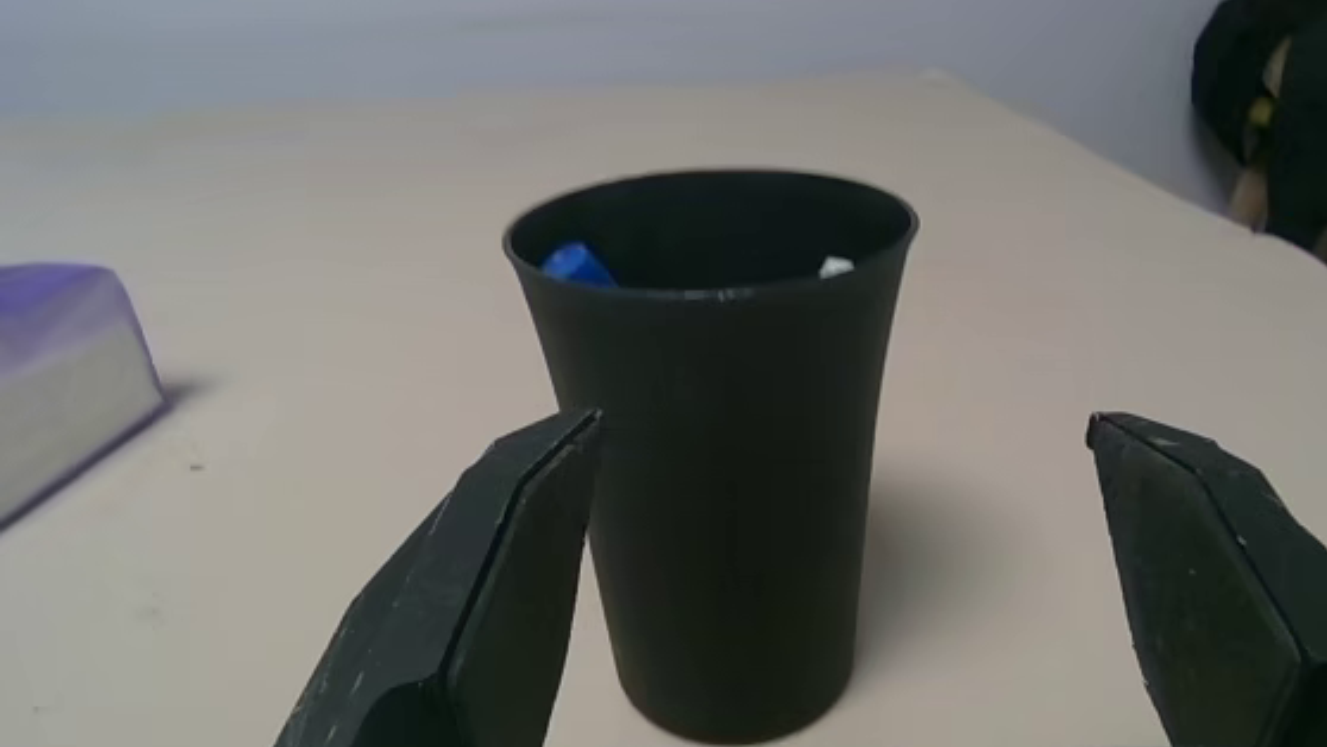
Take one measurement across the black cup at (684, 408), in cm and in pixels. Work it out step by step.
Real size ≈ 12.9 cm
Endpoints: (640, 709), (719, 173)
Apparent size = sqrt((719 - 640)^2 + (709 - 173)^2) = 542 px
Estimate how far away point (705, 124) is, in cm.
84.9
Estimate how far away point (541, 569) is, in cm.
10.1
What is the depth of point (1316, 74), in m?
1.224
